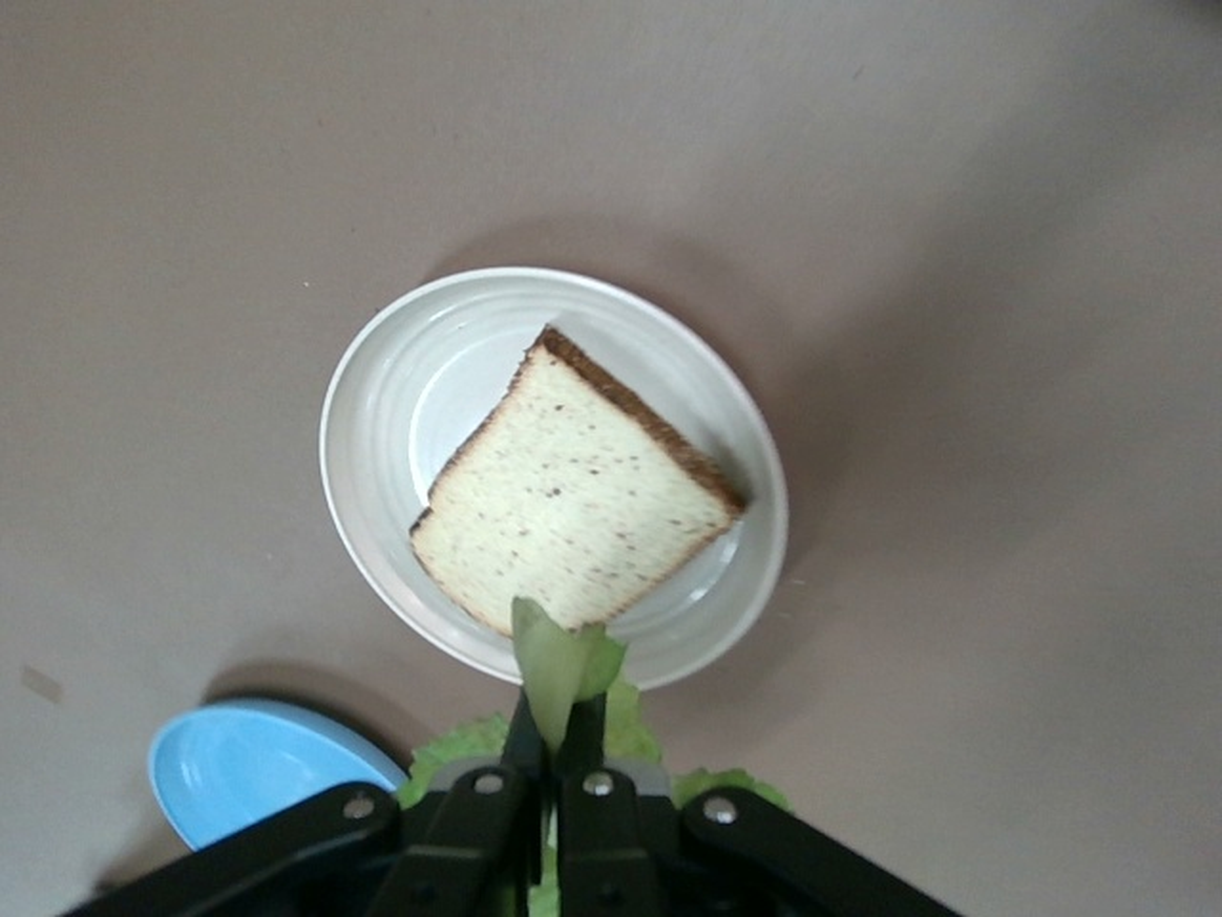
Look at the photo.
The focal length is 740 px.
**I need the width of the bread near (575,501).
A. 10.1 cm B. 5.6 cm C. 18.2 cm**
A

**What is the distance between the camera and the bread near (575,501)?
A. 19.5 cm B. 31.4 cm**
B

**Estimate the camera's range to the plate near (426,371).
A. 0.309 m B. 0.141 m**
A

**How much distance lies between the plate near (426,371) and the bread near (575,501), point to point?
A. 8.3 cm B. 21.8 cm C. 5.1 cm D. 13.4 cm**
A

